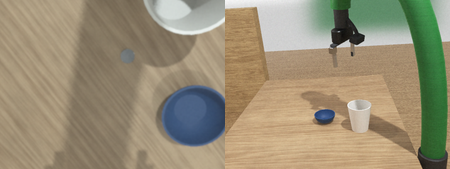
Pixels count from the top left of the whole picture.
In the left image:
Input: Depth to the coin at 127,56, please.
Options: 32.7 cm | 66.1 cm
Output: 32.7 cm
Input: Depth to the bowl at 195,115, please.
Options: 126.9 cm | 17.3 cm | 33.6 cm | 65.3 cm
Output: 33.6 cm
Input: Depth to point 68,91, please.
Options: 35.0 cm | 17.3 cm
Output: 35.0 cm
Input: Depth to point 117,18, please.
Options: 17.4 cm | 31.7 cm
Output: 31.7 cm
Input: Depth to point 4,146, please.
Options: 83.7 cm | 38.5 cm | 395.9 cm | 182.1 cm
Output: 38.5 cm
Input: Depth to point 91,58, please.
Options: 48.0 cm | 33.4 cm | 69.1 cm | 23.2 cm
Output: 33.4 cm
